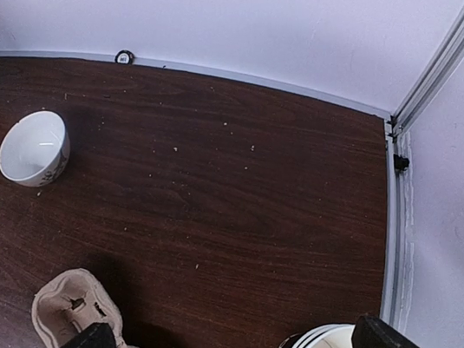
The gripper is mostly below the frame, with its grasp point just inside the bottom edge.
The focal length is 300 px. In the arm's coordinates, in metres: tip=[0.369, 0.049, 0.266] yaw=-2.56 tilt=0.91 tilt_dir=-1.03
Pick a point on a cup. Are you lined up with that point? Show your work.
Cup: pixel (33, 155)
Going straight down, the gripper lands at: (225, 332)
Offset right in the picture ≈ -0.302 m
Offset up in the picture ≈ 0.232 m
Picture right, in the arm's axes = (cos(yaw), sin(yaw)) = (cos(-2.56), sin(-2.56)) = (-0.836, -0.549)
Picture up, in the arm's axes = (-sin(yaw), cos(yaw)) = (0.549, -0.836)
Move = offset right · picture right + offset up · picture up = -0.302 · (-0.836, -0.549) + 0.232 · (0.549, -0.836) = (0.380, -0.028) m
New position = tip + move = (0.369, 0.049) + (0.380, -0.028) = (0.749, 0.021) m
Distance to move = √(0.380² + (-0.028)²) = 0.381 m
Lined up (within 0.02 m)? 0.381 ≥ 0.02, so no
